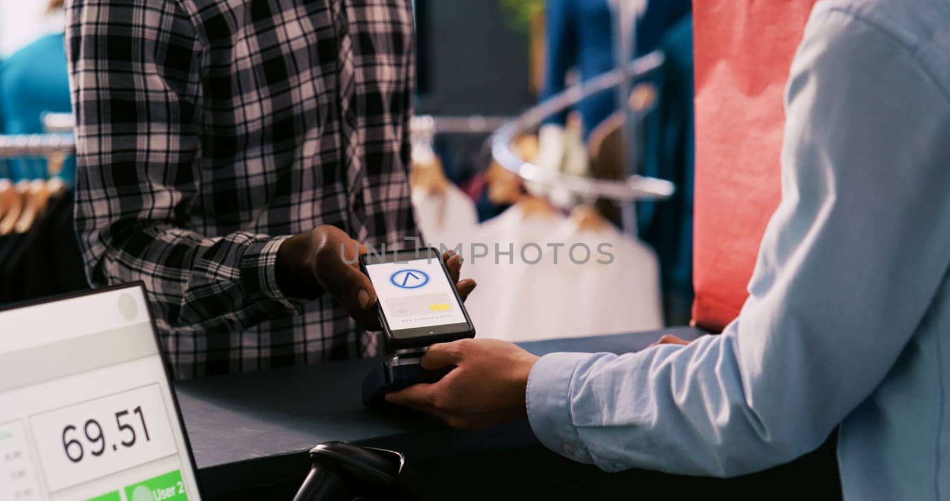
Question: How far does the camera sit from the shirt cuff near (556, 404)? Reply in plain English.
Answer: The depth is 1154 mm.

